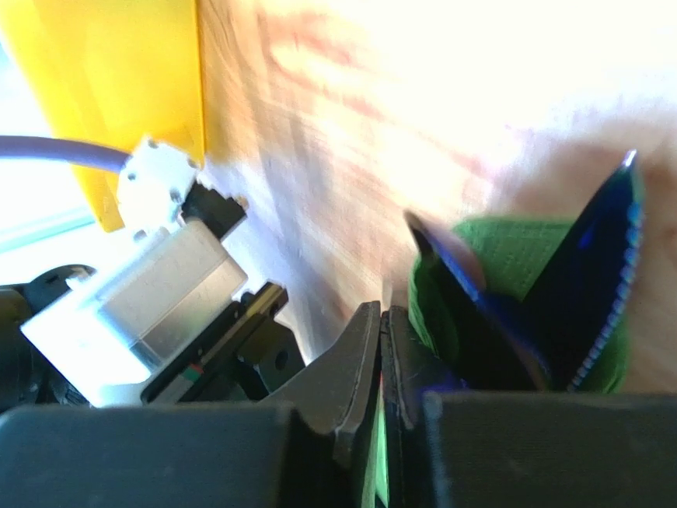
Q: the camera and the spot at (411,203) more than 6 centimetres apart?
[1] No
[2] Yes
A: [2] Yes
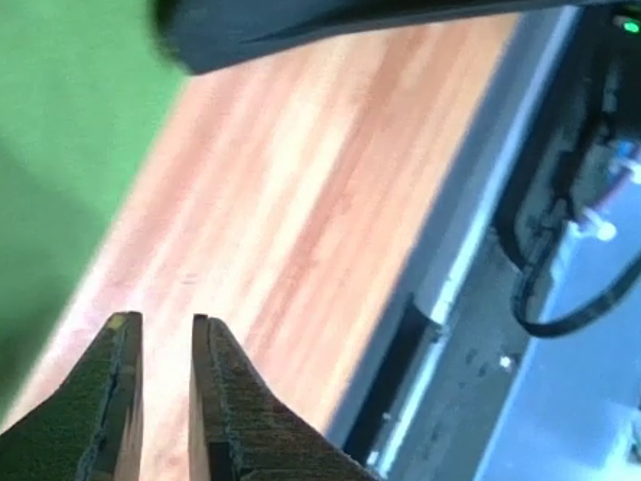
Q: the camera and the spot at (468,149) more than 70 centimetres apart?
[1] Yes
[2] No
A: [2] No
